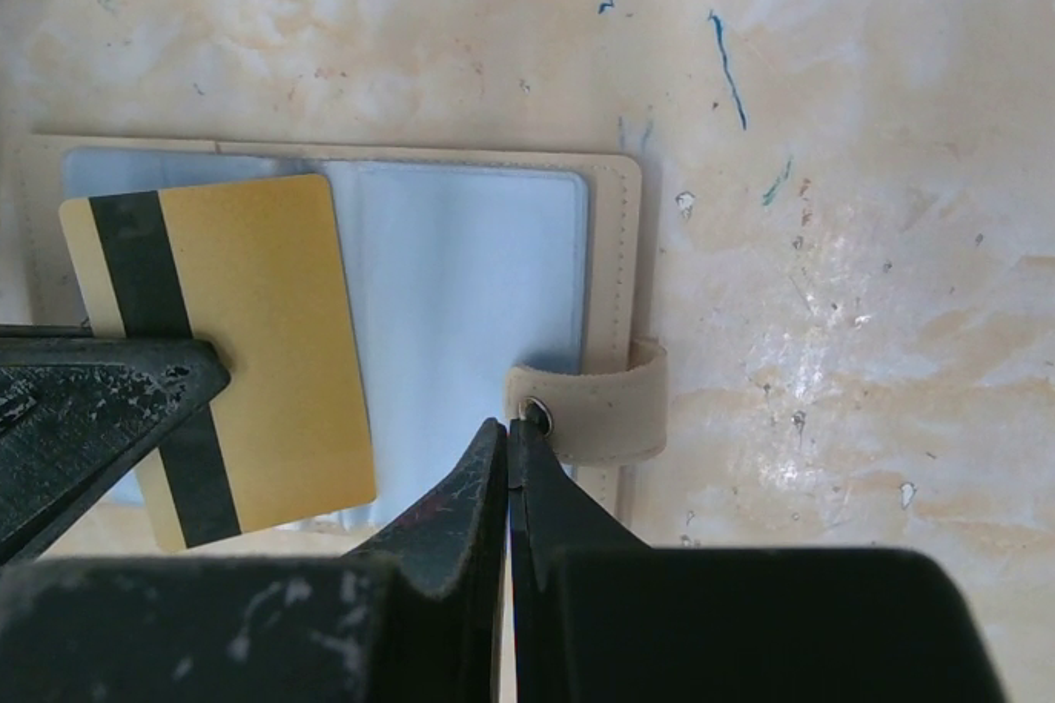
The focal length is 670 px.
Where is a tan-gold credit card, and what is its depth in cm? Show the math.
Location: (206, 261)
Endpoints: (193, 188), (248, 532)
Span in the image = √((248 - 193)² + (532 - 188)²) = 348 px
Actual span ≈ 8.4 cm
Depth = focal length × actual span / span in the image = 670 × 8.4 / 348 = 16.2 cm
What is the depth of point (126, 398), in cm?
14.2
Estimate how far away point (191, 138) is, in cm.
16.6
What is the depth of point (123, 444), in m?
0.142
